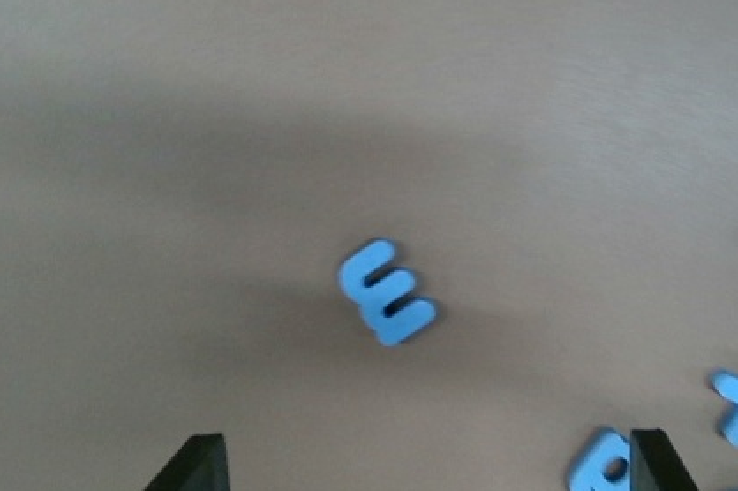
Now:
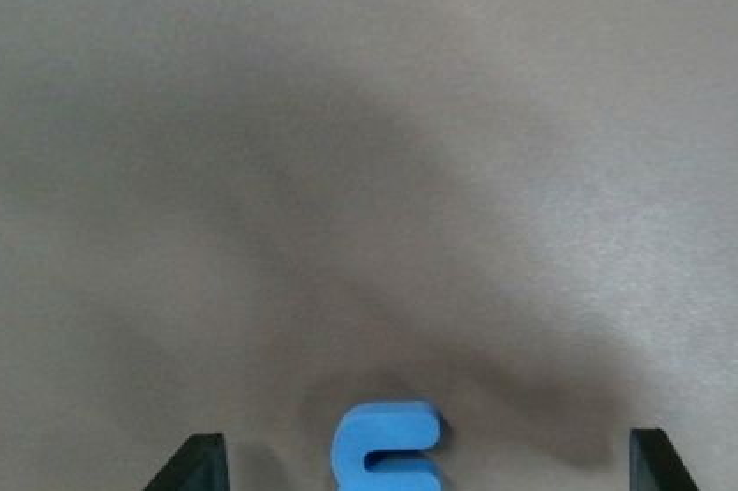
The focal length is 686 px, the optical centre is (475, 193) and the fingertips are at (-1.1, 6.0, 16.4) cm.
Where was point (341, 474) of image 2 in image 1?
[357, 296]
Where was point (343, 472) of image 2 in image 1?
[358, 294]
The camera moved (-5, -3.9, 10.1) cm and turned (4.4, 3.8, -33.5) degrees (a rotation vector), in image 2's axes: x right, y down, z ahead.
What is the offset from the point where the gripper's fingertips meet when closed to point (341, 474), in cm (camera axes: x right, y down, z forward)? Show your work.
In image 1: (357, 296)
Lens distortion: small
Without the rotation = (357, 296) rotated by (-4.4, -3.8, 33.5) degrees = (257, 252)
Parallax in y = 252 - 474 = -222 px
Pixels from centre = 252 - 193 = 59 px
Depth = (focal length × move down - pixels from centre × move ahead) / parallax = (686 × (-3.9) - 59 × 10.1) / (-222) = (-2675.4 - 595.9) / (-222) = -3271.3 / (-222) = 14.7 cm
Right of the camera = (x - centre x) × depth / focal length = (341 - 475) × 14.7 / 686 = -2.9 cm
Down from the camera = (y - centre y) × depth / focal length = (474 - 193) × 14.7 / 686 = 6.0 cm
Offset = (right, down, depth) - fingertips = (-2.9, 6.0, 14.7) - (-1.1, 6.0, 16.4) = (-1.8, 0.0, -1.7) cm
Would closing now pinch that exact spot? yes
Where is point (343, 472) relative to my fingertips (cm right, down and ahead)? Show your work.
In image 1: (358, 294)
Lens distortion: small
Without the rotation = (358, 294) rotated by (-4.4, -3.8, 33.5) degrees = (259, 250)
Parallax in y = 250 - 472 = -222 px
Pixels from centre = 250 - 193 = 57 px
Depth = (focal length × move down - pixels from centre × move ahead) / parallax = (686 × (-3.9) - 57 × 10.1) / (-222) = (-2675.4 - 575.7) / (-222) = -3251.1 / (-222) = 14.6 cm
Right of the camera = (x - centre x) × depth / focal length = (343 - 475) × 14.6 / 686 = -2.8 cm
Down from the camera = (y - centre y) × depth / focal length = (472 - 193) × 14.6 / 686 = 5.9 cm
Offset = (right, down, depth) - fingertips = (-2.8, 5.9, 14.6) - (-1.1, 6.0, 16.4) = (-1.7, -0.1, -1.8) cm
Would closing now pinch that exact spot? yes
